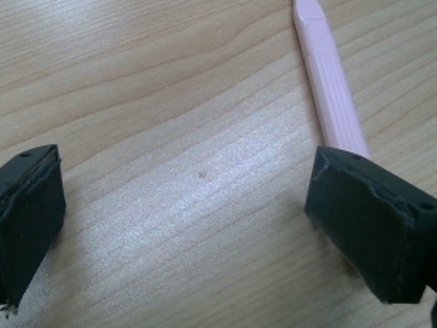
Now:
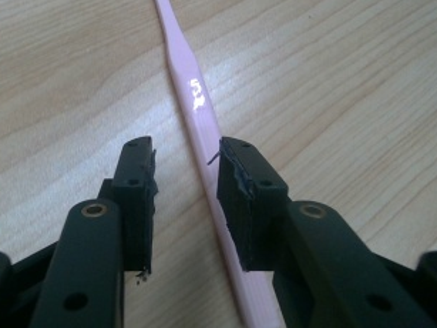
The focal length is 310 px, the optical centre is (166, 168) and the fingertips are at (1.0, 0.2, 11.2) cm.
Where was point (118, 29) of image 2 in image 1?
out of view
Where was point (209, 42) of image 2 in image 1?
[339, 4]
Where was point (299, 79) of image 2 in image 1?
out of view
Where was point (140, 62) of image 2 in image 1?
[273, 17]
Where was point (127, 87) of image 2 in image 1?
[261, 37]
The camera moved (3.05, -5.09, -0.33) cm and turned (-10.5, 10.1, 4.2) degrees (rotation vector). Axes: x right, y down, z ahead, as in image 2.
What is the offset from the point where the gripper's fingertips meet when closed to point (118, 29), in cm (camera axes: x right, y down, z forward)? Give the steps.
Match in image 1: out of view, so can't triangulate
Depth by eye ~ 13.9 cm
Right of the camera = (x - centre x) * depth / focal length = (118 - 166) * 13.9 / 310 = -2.2 cm
Down from the camera = (y - centre y) * depth / focal length = (29 - 168) * 13.9 / 310 = -6.2 cm
From the fingertips = (right, down, depth) - fingertips = (-2.2, -6.2, 13.9) - (1.0, 0.2, 11.2) = (-3.2, -6.4, 2.7) cm
Between the fingers? no
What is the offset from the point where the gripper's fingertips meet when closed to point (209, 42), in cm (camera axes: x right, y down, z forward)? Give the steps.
Match in image 1: (339, 4)
Lens distortion: small
Without the rotation = (339, 4) rotated by (10.5, -10.1, -4.2) degrees = (275, -71)
Disparity in y = -71 - 42 = -113 px
Pixels from centre = -71 - 168 = -239 px
Depth = (focal length * move down - pixels from centre * move ahead) / disparity = (310 * (-5.09) - (-239) * (-0.33)) / (-113) = (-1577.9 - 78.87) / (-113) = -1656.77 / (-113) = 14.7 cm
Right of the camera = (x - centre x) * depth / focal length = (209 - 166) * 14.7 / 310 = 2.0 cm
Down from the camera = (y - centre y) * depth / focal length = (42 - 168) * 14.7 / 310 = -6.0 cm
From the fingertips = (right, down, depth) - fingertips = (2.0, -6.0, 14.7) - (1.0, 0.2, 11.2) = (1.0, -6.2, 3.5) cm
Between the fingers? no
